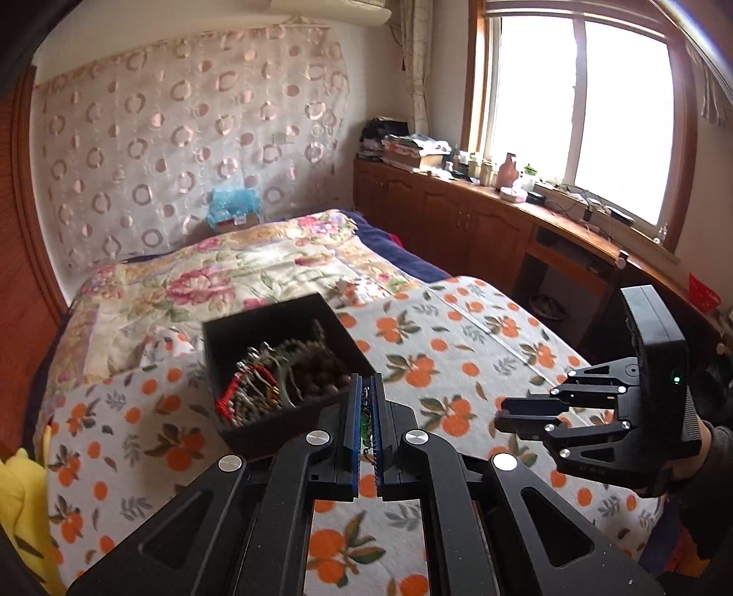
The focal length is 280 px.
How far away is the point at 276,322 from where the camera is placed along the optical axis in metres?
0.283

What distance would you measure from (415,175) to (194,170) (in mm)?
1451

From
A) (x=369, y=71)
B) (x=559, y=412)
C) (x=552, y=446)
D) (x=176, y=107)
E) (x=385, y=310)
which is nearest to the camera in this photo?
(x=552, y=446)

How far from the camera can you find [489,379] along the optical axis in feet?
0.937

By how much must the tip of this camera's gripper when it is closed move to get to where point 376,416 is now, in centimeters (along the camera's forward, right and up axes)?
(-3.4, 0.4, -0.3)

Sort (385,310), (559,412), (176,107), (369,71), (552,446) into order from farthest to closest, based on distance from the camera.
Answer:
1. (369,71)
2. (176,107)
3. (385,310)
4. (559,412)
5. (552,446)

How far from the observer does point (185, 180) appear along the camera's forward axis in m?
1.433

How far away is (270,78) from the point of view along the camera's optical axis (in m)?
1.317

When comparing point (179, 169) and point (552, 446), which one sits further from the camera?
point (179, 169)

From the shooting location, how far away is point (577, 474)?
0.123 meters

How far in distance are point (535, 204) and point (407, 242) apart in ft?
2.945

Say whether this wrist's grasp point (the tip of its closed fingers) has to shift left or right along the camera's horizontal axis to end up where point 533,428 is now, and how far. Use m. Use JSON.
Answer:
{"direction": "right", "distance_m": 0.128}

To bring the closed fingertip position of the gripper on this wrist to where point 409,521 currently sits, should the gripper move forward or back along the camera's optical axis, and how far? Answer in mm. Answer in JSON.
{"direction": "forward", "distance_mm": 37}

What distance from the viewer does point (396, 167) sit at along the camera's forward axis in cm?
172.4

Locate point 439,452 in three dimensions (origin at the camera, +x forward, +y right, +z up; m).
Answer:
(0.072, 0.021, -0.040)

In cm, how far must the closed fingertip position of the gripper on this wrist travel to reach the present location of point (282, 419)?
8.9

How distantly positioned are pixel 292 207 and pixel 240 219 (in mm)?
457

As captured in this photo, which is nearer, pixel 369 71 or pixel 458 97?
pixel 458 97

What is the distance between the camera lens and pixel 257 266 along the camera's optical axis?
3.351ft

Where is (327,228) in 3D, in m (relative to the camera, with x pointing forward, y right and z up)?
(1.325, -0.189, 0.408)

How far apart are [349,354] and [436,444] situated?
0.177 meters

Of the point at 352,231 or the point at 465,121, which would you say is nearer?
the point at 352,231

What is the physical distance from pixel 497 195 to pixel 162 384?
4.991 ft

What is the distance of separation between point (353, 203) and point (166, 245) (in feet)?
4.969

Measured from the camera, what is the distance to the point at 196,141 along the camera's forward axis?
52.29 inches

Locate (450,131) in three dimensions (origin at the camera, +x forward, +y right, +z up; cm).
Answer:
(165.9, 60.1, 129.0)

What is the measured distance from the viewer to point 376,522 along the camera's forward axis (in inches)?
6.57
